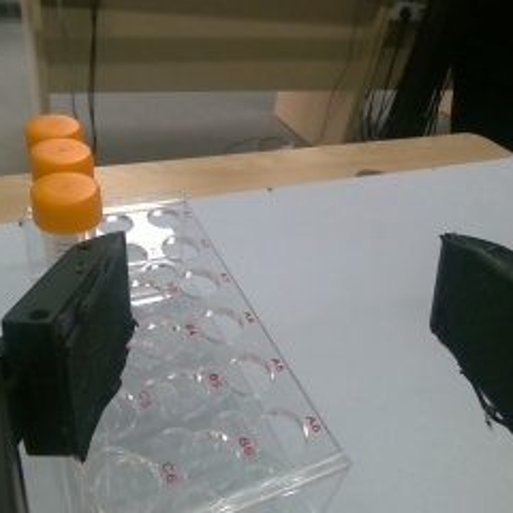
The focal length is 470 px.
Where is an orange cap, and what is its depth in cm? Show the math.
Position in the image: (67, 204)
Opposite edges: (33, 204), (101, 204)
Size in the image = 101 - 33 = 68 px
Real size ≈ 2.0 cm
Depth = focal length * real size / size in the image = 470 * 2.0 / 68 = 13.8 cm
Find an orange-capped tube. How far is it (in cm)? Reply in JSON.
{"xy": [48, 125], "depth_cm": 17.5}
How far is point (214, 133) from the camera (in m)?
2.104
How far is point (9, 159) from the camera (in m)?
1.721
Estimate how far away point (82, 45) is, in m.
1.323
